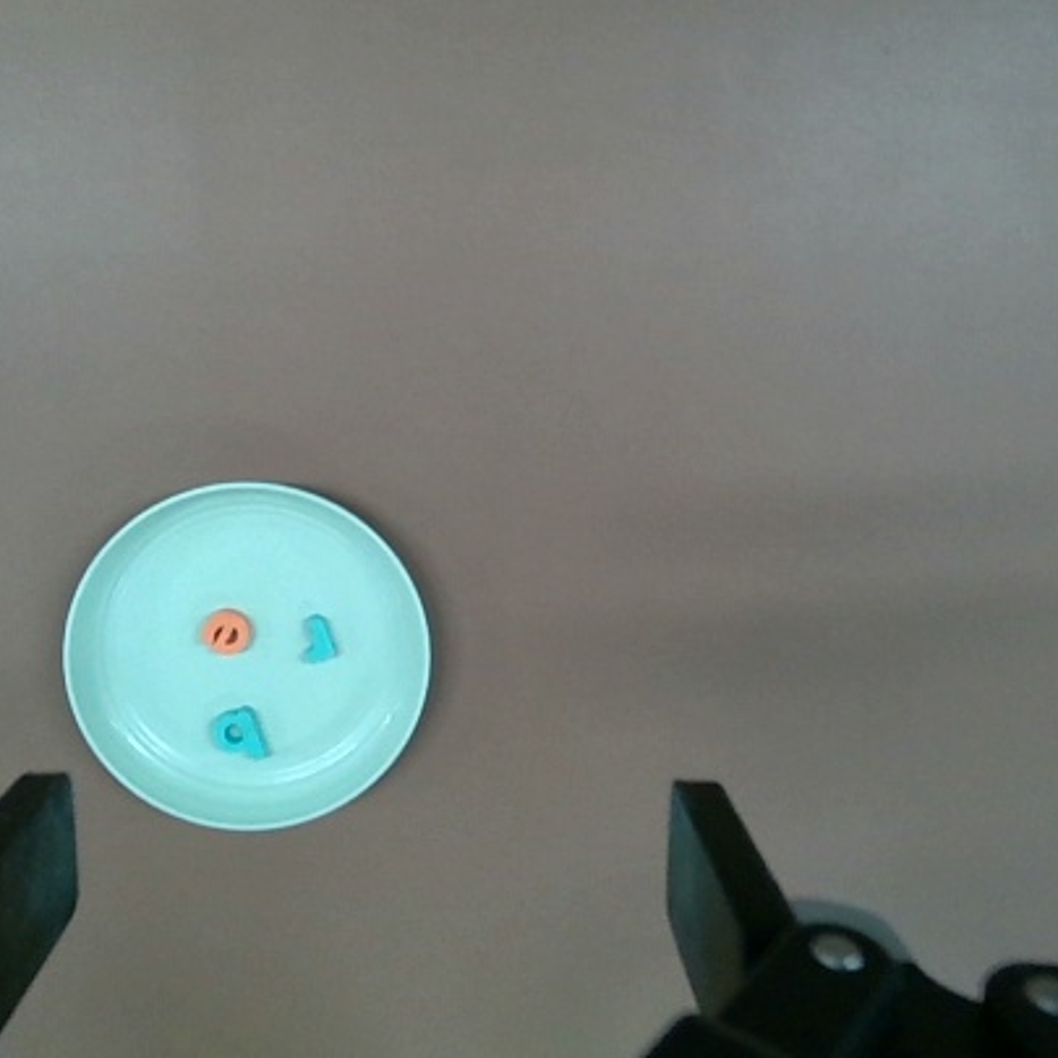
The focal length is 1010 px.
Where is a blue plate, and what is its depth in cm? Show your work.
Location: (265, 737)
Edge pixels: (66, 657), (429, 657)
Size in the image = 429 - 66 = 363 px
True size ≈ 19.8 cm
Depth = focal length · true size / size in the image = 1010 · 19.8 / 363 = 55.1 cm
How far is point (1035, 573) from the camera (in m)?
0.594
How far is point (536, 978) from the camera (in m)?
0.613
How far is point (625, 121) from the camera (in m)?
0.547
